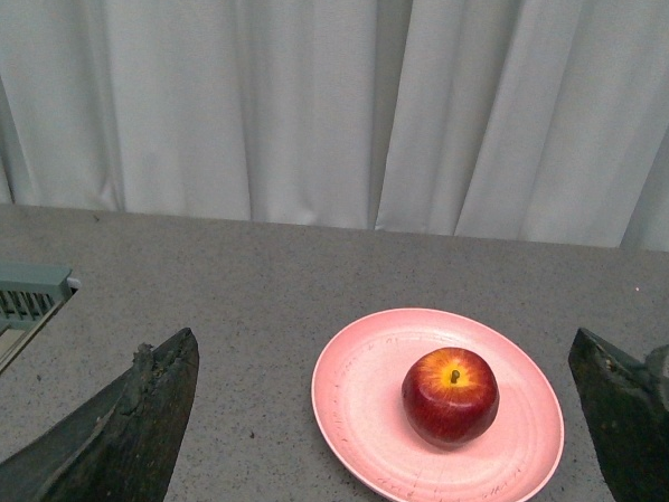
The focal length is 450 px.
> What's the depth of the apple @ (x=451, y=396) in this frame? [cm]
That's 35.0cm.
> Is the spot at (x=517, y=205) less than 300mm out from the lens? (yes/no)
no
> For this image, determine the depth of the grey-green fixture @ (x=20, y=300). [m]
The camera is 0.584m from the grey-green fixture @ (x=20, y=300).
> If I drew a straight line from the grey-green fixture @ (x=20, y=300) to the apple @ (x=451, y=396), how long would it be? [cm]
About 56.0cm apart.
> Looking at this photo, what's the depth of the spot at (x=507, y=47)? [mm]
Close to 571mm.
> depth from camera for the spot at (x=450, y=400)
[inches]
About 13.7in from the camera.
